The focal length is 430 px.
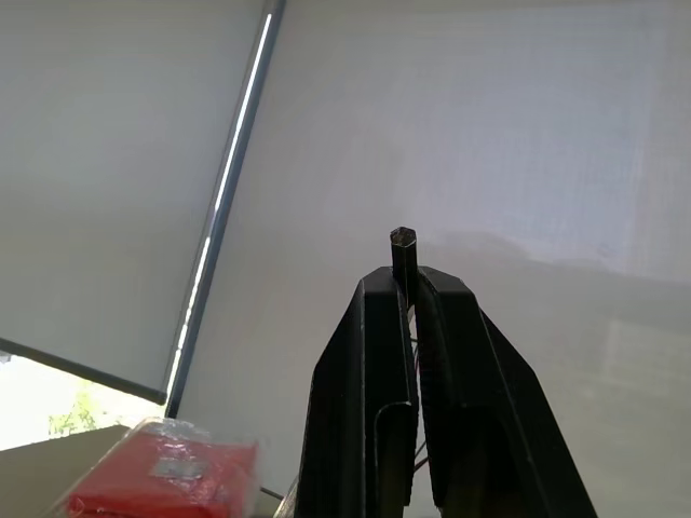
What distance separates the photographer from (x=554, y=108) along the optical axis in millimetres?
624

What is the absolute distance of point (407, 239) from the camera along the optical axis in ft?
0.31

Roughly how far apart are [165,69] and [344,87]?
0.34m

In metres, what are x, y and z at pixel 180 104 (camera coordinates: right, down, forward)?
(-0.308, -0.299, 0.817)

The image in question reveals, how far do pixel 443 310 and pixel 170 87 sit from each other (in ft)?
2.85

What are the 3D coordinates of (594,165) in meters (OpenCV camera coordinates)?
(0.355, -0.131, 0.591)

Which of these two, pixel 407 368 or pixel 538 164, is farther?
pixel 538 164

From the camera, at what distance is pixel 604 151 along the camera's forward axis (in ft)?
1.93

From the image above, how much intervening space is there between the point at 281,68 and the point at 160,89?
0.777ft

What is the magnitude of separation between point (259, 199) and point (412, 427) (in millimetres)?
809

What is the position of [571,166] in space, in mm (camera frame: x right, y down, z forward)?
(330, -132, 605)

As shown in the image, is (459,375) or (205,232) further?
(205,232)

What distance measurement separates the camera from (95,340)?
770 millimetres

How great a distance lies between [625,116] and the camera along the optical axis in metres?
0.58

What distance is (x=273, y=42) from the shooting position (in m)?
0.88

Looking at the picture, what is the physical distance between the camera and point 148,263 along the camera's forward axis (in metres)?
0.81

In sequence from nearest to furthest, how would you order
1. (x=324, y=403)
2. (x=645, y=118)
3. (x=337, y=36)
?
(x=324, y=403) < (x=645, y=118) < (x=337, y=36)

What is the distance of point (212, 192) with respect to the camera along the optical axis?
0.89 meters

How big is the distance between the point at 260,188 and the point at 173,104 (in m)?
0.23

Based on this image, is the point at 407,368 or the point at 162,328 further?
the point at 162,328

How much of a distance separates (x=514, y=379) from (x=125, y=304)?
2.797 ft

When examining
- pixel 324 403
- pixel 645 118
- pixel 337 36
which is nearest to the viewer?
pixel 324 403

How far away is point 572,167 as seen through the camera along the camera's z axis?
60.4cm
